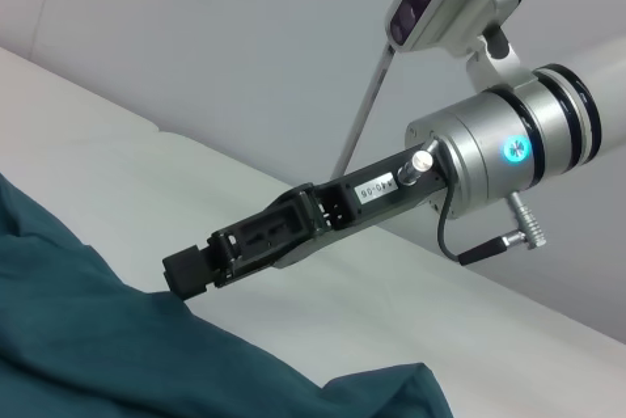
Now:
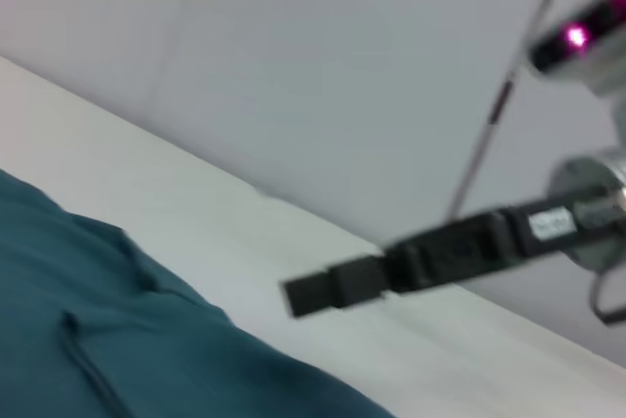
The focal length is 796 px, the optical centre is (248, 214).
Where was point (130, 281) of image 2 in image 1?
out of view
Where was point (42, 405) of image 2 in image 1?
out of view
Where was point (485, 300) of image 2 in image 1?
[385, 235]
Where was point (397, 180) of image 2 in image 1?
[298, 113]
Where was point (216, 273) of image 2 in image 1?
[100, 211]
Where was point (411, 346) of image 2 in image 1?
[306, 282]
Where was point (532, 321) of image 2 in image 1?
[430, 254]
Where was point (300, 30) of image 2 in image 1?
out of view
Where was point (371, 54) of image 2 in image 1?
out of view
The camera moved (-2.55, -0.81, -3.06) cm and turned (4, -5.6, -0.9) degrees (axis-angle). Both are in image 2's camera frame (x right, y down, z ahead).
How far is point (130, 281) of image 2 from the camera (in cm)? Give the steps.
In image 1: out of view, so can't triangulate
Depth ~ 51.4 cm
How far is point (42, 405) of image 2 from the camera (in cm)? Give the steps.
In image 1: out of view, so can't triangulate
Depth ~ 35.9 cm
